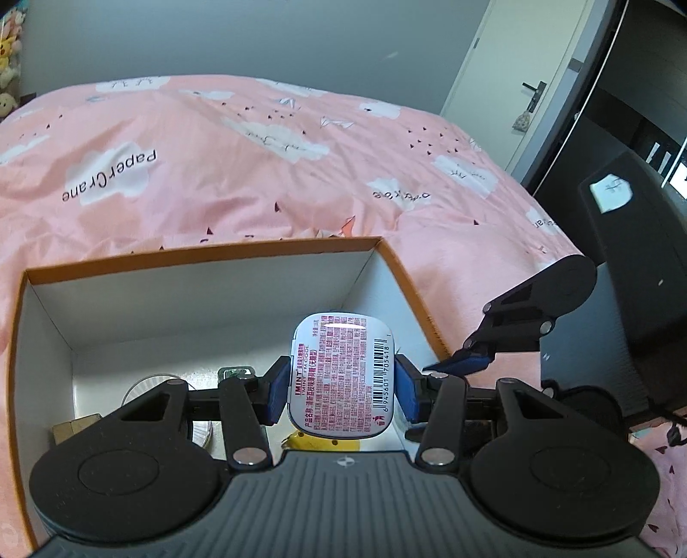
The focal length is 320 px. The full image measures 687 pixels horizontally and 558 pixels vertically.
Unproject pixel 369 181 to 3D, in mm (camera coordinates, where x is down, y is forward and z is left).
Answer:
(-210, 615, -48)

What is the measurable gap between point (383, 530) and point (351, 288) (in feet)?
0.96

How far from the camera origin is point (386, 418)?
0.419 ft

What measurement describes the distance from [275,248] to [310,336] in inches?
4.55

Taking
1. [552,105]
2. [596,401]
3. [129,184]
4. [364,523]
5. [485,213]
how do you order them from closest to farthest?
[364,523], [596,401], [129,184], [485,213], [552,105]

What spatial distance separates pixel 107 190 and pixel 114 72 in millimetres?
1588

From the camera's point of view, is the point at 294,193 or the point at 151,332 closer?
the point at 151,332

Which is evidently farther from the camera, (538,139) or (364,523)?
(538,139)

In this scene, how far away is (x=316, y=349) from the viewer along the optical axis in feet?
0.45

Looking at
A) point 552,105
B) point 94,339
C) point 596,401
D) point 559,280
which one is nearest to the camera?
point 596,401

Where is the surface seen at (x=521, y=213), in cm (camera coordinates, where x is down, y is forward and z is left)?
(-20.2, 77.3, -48.6)

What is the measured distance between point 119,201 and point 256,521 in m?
0.47

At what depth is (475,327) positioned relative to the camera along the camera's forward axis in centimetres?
27.9

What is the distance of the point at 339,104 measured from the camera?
0.95m

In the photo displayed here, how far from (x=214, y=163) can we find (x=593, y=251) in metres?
2.02

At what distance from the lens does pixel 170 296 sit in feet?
0.74

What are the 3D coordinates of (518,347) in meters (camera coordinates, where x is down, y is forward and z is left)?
(0.036, 0.167, -0.102)

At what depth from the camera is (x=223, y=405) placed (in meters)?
0.08

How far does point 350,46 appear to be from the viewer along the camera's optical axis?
1.64 m

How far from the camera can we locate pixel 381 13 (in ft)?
4.94

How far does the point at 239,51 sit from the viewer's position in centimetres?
140.6

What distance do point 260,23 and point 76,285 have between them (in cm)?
192.1

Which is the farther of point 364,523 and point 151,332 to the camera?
point 151,332
